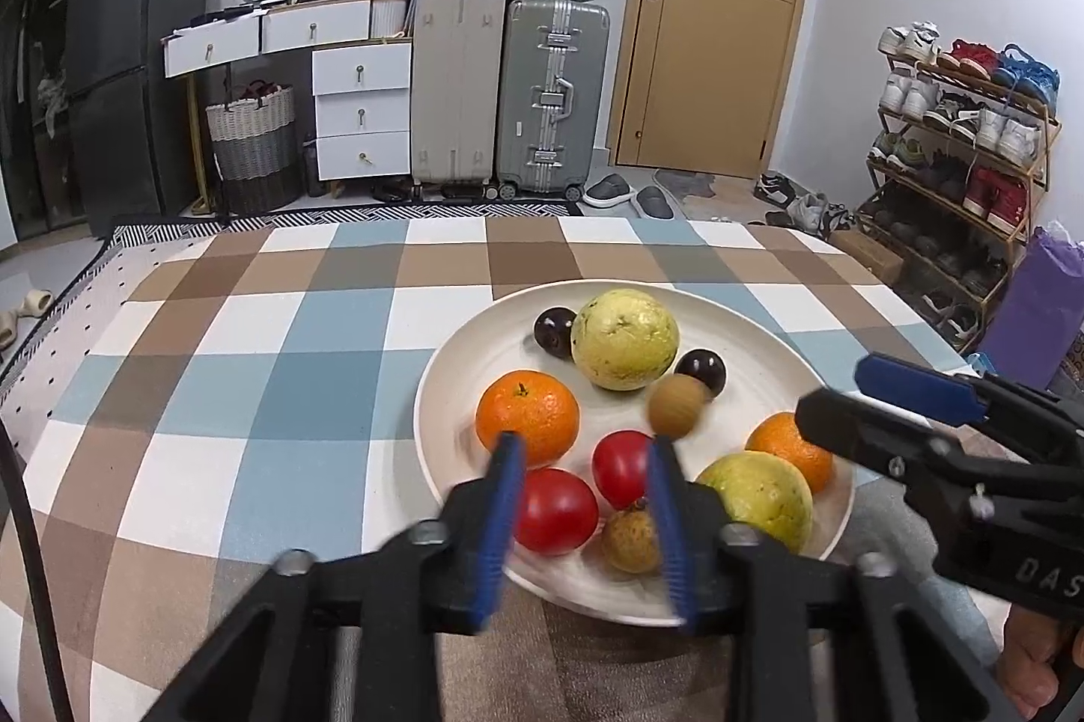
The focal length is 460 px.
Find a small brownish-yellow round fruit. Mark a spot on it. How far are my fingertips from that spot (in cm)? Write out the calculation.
Where the fingertips would meet: pixel (585, 448), depth ≈ 13.1 cm
Small brownish-yellow round fruit: pixel (678, 399), depth ≈ 19.4 cm
Ahead = object depth − fingertip depth = 19.4 − 13.1 = 6.3 cm
Right of the fingertips ≈ 4.0 cm
Down from the fingertips ≈ -0.4 cm
Straight-line distance = √(ahead² + right² + down²) = √(6.3² + 4.0² + (-0.4)²) = 7.5 cm
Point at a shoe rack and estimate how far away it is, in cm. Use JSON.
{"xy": [948, 139], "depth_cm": 114.9}
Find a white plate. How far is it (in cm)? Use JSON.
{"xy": [769, 375], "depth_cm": 24.4}
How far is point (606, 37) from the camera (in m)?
1.447
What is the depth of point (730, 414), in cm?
22.9
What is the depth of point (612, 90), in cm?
219.4
